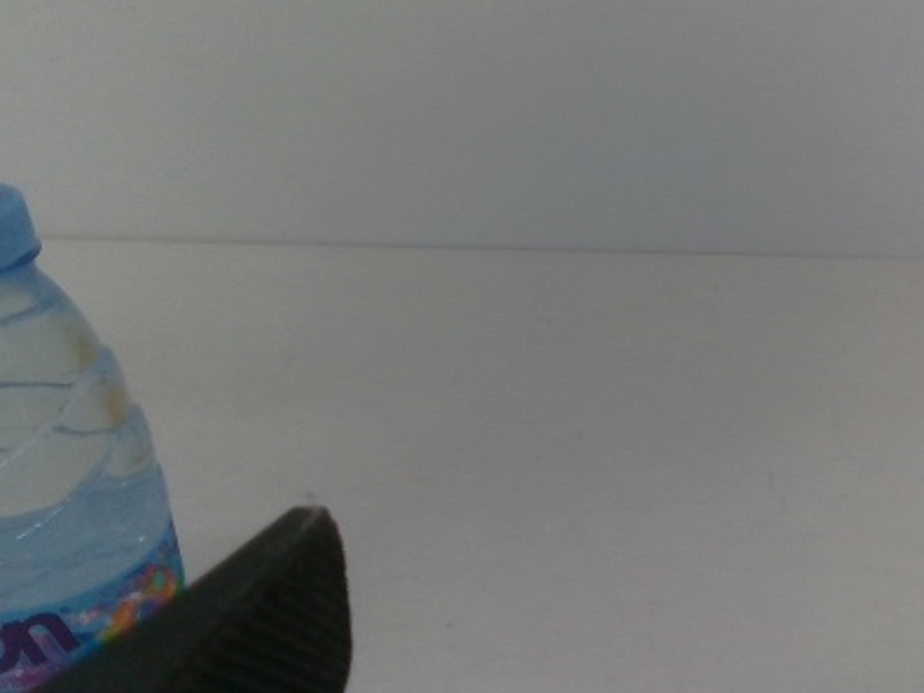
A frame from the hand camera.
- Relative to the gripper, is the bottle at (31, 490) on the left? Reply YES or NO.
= YES
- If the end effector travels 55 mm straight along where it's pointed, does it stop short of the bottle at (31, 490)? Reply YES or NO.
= YES
